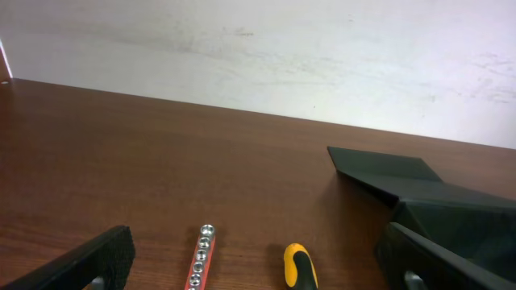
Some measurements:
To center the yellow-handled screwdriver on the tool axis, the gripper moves 1.5 inches to the right and 5.5 inches down.
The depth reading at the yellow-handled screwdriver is 9.6 inches.
